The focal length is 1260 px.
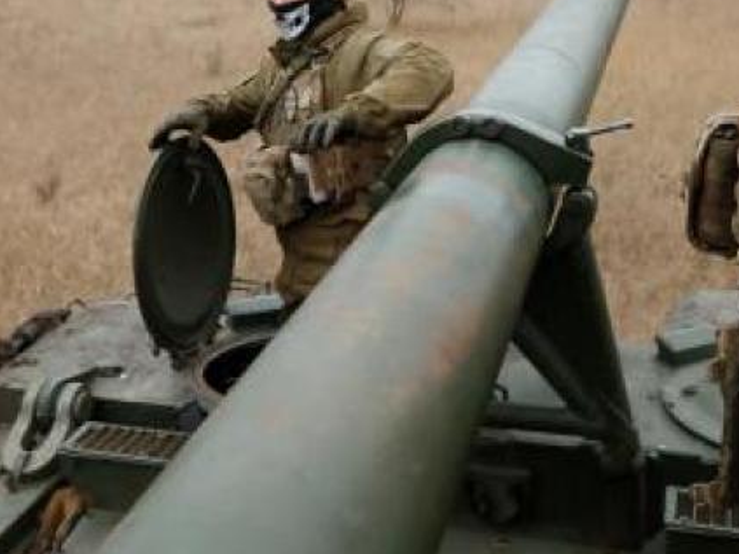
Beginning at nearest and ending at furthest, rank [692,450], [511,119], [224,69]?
[511,119] → [692,450] → [224,69]

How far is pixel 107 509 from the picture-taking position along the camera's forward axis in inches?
147

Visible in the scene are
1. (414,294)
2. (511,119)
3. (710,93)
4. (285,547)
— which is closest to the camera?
(285,547)

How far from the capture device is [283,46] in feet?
16.5

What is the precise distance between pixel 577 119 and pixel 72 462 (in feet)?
5.73

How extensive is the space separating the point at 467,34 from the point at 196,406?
14.2 meters

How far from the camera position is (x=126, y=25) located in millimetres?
19294

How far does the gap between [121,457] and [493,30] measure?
1477 centimetres

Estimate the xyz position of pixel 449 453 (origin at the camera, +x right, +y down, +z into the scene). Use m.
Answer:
(0.10, 0.20, 1.47)

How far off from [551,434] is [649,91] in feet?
32.8

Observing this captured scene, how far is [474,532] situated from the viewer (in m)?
3.71

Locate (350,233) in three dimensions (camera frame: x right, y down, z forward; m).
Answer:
(-0.07, -0.17, 4.83)

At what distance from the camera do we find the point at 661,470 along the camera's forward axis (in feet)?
11.5

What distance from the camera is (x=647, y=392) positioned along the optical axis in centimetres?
389

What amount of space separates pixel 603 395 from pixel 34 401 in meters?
1.75

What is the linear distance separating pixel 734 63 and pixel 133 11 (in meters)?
10.8

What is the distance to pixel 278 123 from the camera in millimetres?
4985

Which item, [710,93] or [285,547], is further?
[710,93]

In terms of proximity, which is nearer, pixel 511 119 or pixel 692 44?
pixel 511 119

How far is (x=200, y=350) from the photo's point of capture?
423cm

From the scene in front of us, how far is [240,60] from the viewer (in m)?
15.9

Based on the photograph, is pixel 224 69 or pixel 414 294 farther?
pixel 224 69

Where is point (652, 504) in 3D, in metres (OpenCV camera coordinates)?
(0.81, 0.64, 3.56)
